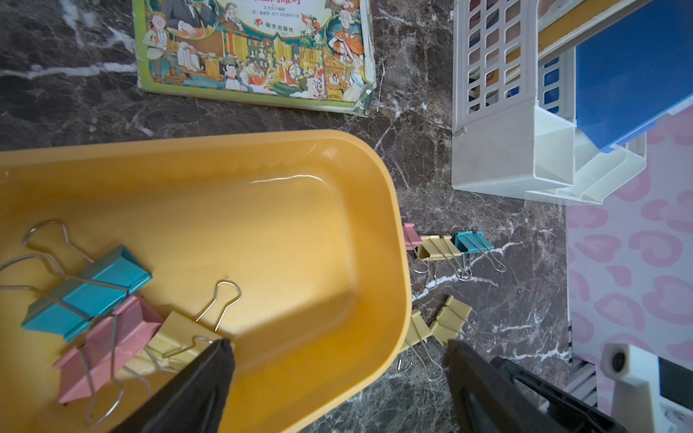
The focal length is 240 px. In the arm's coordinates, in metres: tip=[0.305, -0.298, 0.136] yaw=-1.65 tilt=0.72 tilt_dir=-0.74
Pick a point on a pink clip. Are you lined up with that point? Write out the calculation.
Pink clip: at (138, 323)
Where the gripper would land, going straight down: (270, 292)
Offset right in the image ≈ -0.081 m
Offset up in the image ≈ -0.005 m
Image right, in the arm's axes = (cos(yaw), sin(yaw)) = (cos(-1.65), sin(-1.65)) = (-0.079, -0.997)
Image up, in the arm's axes = (-sin(yaw), cos(yaw)) = (0.997, -0.079)
Move = offset right × image right + offset up × image up = -0.081 × (-0.079, -0.997) + (-0.005) × (0.997, -0.079) = (0.001, 0.081) m
New position = tip + move = (0.305, -0.298) + (0.001, 0.081) = (0.306, -0.217) m
Length of the move = √(0.001² + 0.081²) = 0.081 m
Lined up (within 0.02 m)? 0.081 ≥ 0.02, so no
